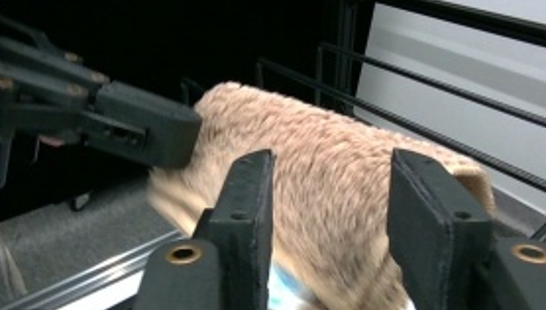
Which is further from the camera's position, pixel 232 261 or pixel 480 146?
pixel 480 146

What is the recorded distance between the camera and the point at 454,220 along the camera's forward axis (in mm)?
69

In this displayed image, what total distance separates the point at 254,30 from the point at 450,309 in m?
1.447

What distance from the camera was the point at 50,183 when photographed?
4.583 feet

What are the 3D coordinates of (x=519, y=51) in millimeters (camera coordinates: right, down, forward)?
(730, -306, 1221)

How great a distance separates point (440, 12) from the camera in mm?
1066

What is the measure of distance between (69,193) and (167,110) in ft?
4.723

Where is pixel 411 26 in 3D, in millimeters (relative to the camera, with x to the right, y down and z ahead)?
(496, -460, 1501)

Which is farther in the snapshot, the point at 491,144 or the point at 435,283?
the point at 491,144

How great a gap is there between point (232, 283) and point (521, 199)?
152.9cm

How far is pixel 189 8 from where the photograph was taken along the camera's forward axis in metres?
1.291

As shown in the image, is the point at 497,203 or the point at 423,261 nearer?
the point at 423,261

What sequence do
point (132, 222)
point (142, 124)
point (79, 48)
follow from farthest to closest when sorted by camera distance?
point (132, 222), point (79, 48), point (142, 124)

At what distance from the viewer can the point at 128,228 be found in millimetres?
1463

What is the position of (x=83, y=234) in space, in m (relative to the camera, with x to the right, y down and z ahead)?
(-0.625, 0.264, 1.444)

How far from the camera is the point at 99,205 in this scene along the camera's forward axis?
157.2 cm

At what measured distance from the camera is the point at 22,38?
0.630 ft

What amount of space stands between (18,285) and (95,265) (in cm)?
22.1

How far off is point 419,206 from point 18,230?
1661mm

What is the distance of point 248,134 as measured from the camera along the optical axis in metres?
0.177

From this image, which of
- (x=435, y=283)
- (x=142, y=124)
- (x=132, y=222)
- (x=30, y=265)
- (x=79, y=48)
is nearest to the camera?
(x=435, y=283)

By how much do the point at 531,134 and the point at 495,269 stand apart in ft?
4.681

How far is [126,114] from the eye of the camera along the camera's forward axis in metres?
0.163
